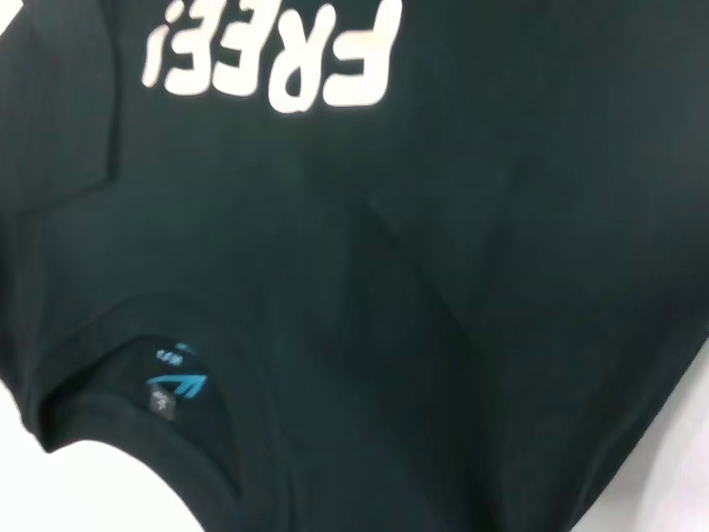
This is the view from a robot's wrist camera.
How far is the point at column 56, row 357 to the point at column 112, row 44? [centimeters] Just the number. 18.6
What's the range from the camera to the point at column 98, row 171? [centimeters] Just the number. 39.6
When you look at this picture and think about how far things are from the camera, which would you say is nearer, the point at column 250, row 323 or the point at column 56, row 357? point at column 250, row 323
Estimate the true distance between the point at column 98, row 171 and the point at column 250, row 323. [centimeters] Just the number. 16.1
